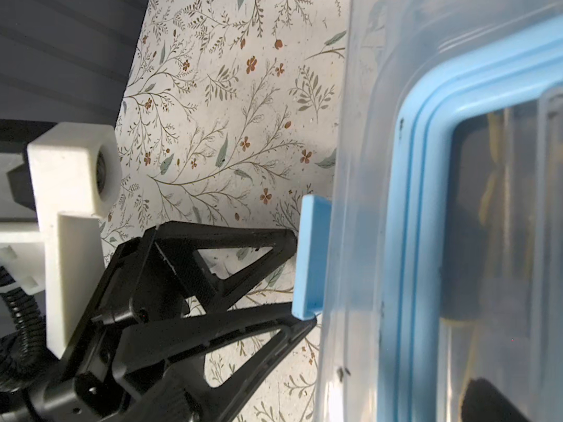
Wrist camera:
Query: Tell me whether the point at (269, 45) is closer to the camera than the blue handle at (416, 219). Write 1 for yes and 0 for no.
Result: 0
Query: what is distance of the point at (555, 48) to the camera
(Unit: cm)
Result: 7.5 centimetres.
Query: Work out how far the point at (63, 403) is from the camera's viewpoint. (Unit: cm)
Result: Approximately 15.0 centimetres.
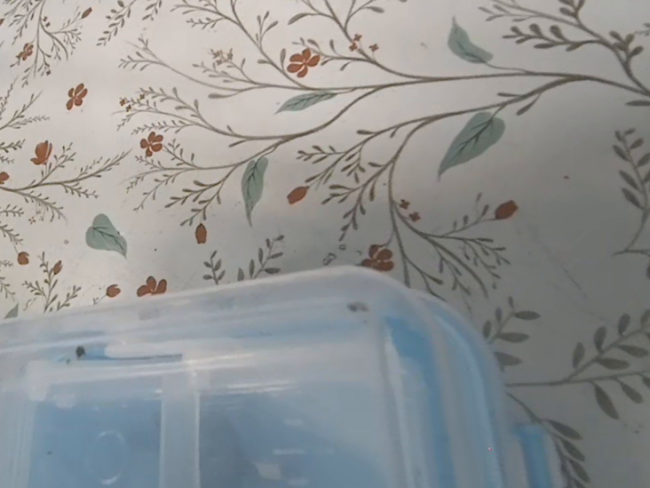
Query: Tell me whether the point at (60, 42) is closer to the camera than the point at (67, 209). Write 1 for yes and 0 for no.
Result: 0
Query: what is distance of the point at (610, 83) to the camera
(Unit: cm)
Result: 26.3 centimetres.
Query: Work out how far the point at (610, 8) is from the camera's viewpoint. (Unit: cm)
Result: Approximately 27.3 centimetres.
